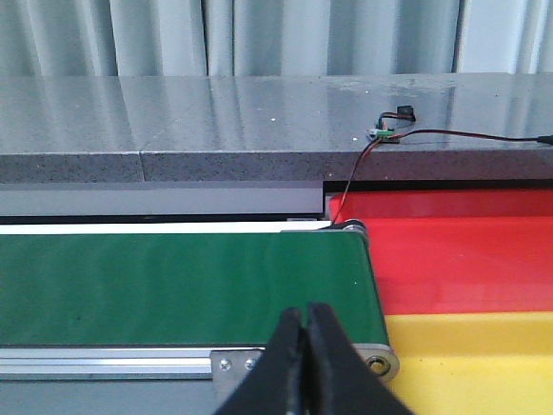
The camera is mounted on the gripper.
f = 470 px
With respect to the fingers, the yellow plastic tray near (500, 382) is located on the right.
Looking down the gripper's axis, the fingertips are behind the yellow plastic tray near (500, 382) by 18.4 centimetres.
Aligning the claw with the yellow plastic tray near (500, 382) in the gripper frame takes 14.1 centimetres to the right and 16.5 centimetres down.
